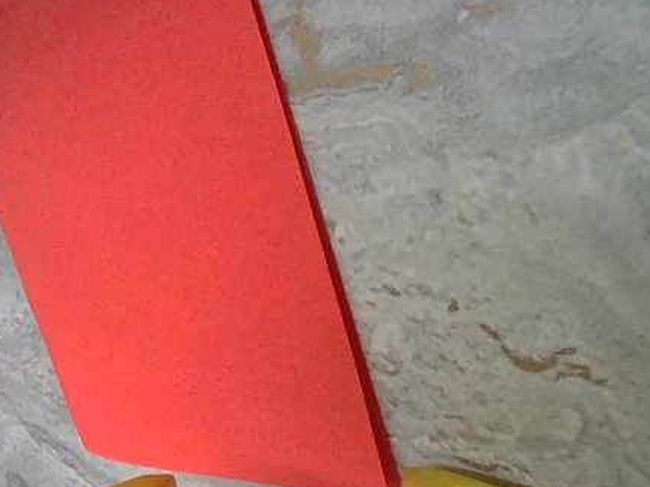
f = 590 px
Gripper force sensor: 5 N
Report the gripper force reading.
5 N
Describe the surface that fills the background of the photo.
It is a grey, stone-like surface with brown markings.
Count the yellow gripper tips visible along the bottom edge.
Two
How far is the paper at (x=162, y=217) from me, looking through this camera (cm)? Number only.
11.1
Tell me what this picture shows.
A flat red item that looks like folded paper or card lies on a grey stone-like surface, with two yellow tips at the bottom edge.
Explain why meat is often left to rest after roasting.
Resting helps the meat hold on to more of its juices when it is cut.
